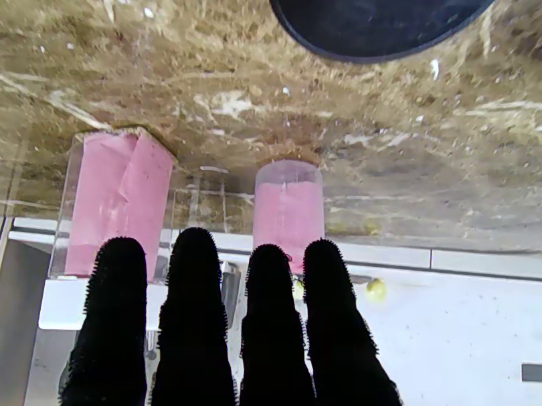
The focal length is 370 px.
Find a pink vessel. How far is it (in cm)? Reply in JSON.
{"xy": [290, 201], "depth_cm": 29.1}
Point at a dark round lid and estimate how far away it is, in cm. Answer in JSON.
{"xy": [361, 22], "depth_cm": 14.3}
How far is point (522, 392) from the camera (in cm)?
71.4
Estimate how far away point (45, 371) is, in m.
0.533
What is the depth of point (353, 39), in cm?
15.2
